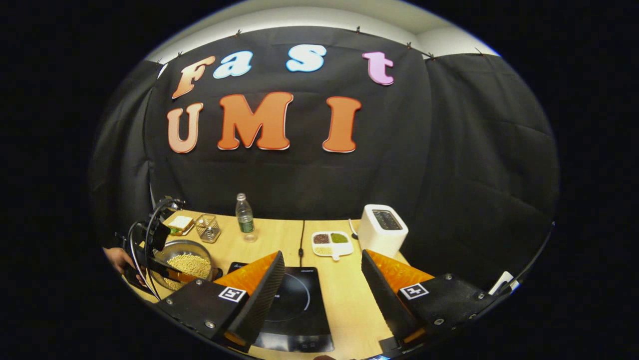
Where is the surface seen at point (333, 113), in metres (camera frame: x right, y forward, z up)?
(0.060, 0.652, 0.359)

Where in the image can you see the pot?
(187,262)

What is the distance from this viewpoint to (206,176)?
2.237 ft

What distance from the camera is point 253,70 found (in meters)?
0.513

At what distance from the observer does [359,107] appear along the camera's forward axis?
65.4 centimetres

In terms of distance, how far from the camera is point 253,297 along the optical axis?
65 mm

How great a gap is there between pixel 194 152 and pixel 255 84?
0.488m

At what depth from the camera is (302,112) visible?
2.076ft

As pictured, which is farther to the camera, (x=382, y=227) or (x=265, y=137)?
(x=265, y=137)

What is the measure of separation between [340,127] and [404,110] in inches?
15.45

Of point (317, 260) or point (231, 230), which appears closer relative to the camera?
point (317, 260)

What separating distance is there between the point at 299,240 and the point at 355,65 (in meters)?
0.963

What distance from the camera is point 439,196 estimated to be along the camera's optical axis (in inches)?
28.51

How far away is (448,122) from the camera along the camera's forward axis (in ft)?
2.005

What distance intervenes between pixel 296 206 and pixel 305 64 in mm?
818

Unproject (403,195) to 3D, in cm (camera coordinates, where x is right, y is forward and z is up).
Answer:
(52.2, 89.9, -8.6)

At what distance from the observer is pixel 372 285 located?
10.0cm

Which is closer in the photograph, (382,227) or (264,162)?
(382,227)

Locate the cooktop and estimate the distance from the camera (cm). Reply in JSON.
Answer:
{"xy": [294, 300], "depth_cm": 28.1}
